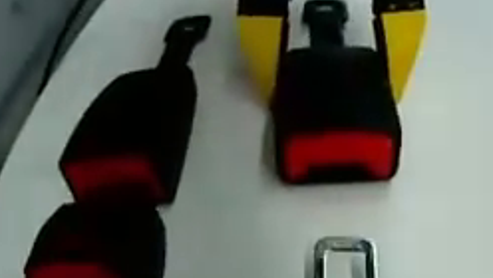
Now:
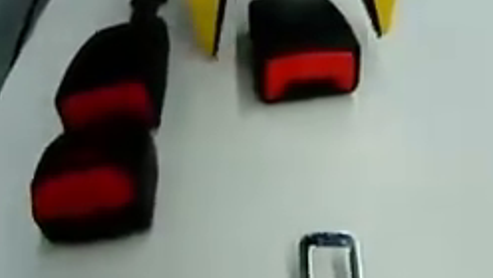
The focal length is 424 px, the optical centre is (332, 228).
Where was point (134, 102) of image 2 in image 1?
[144, 175]
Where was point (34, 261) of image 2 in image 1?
out of view
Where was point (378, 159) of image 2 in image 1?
[412, 264]
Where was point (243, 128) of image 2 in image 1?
[263, 211]
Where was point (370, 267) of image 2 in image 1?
out of view
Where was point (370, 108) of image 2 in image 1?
[411, 195]
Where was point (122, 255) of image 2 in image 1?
out of view
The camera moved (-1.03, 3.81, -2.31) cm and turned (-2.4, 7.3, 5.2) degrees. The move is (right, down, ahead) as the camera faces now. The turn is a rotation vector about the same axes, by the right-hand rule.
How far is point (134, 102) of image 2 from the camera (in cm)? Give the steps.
Match in image 1: (144, 175)
Lens distortion: too large to triangulate
Depth ≈ 17.1 cm
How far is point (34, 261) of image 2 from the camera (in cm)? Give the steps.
Match in image 1: out of view, so can't triangulate
Depth ≈ 15.7 cm
